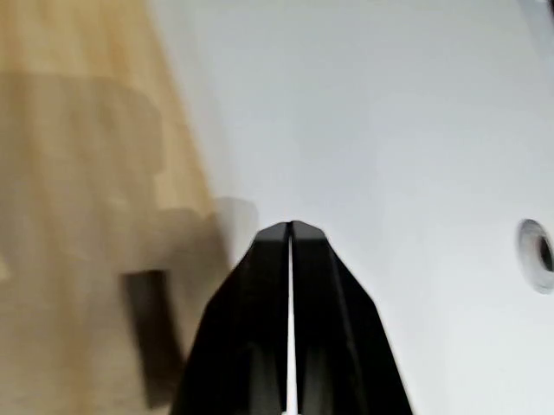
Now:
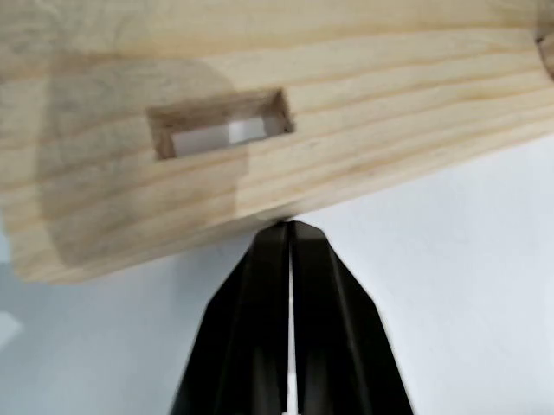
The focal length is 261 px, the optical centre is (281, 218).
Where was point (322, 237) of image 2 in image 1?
on the gripper
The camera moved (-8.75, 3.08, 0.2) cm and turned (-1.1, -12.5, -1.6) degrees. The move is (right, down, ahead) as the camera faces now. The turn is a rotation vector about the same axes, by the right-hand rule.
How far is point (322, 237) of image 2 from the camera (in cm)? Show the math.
Same point in image 1: it moves with the camera, so can't triangulate
Depth ≈ 8.1 cm
